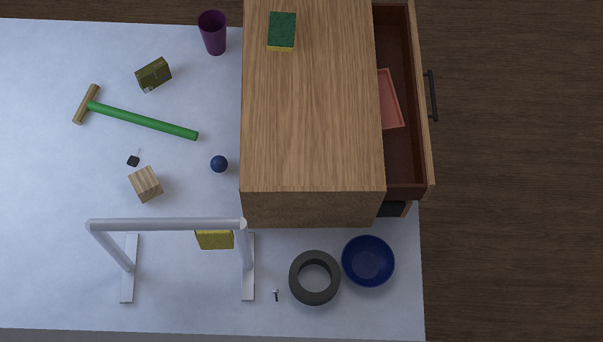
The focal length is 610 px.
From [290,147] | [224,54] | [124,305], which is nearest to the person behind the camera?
[290,147]

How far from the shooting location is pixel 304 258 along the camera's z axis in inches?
53.17

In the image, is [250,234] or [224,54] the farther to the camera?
[224,54]

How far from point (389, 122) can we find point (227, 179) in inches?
16.20

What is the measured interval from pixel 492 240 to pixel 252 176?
3.768ft

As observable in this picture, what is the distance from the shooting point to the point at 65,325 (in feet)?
4.344

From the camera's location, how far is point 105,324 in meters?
1.327

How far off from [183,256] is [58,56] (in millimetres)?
654

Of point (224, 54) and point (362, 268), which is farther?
point (224, 54)

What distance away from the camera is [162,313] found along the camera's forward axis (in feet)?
4.397

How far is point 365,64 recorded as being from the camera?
1.344 m

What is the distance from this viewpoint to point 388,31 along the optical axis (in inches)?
59.51

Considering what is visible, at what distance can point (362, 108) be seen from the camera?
1.299 metres

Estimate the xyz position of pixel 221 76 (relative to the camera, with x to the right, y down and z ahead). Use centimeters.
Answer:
(-20.9, -24.7, 159.0)

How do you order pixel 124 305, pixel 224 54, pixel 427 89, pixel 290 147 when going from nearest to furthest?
pixel 290 147, pixel 124 305, pixel 224 54, pixel 427 89

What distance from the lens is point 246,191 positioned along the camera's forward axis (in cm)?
121.3

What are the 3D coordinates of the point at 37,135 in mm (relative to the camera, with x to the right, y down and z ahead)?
(-657, -89, 1506)

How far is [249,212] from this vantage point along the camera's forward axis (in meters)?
1.326

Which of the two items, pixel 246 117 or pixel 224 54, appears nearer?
pixel 246 117

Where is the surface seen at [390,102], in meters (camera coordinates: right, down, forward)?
(0.209, -0.160, 1.426)

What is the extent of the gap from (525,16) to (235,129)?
1.510 meters

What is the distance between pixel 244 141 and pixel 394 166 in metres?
0.346

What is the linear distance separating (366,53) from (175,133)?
0.506 meters
